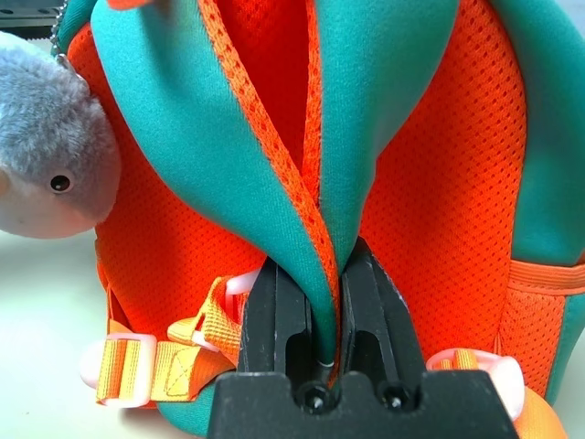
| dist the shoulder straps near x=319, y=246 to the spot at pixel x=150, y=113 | 55 millimetres |
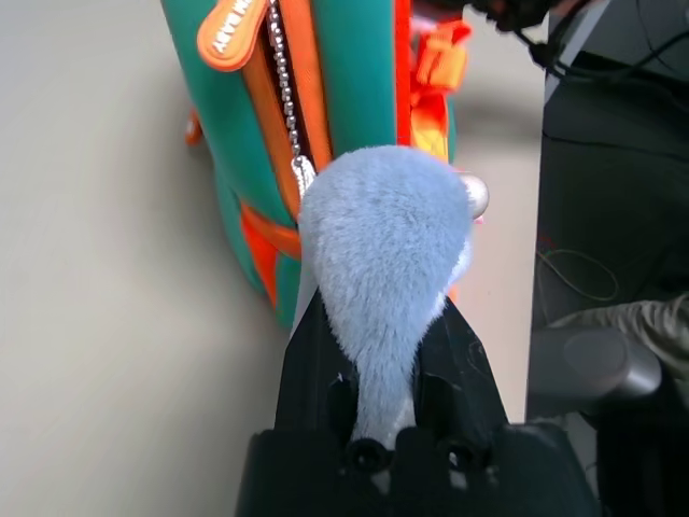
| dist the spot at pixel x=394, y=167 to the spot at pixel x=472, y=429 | 58 millimetres |
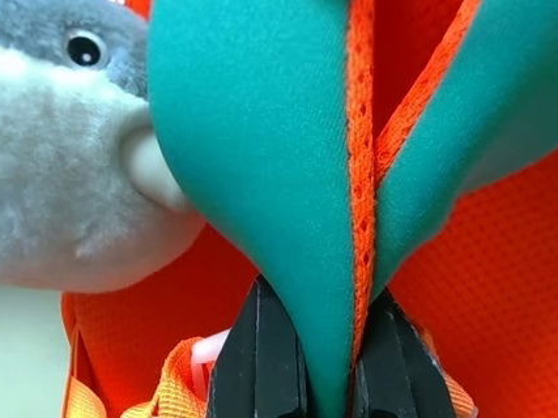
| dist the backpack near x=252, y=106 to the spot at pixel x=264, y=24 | 13 millimetres |
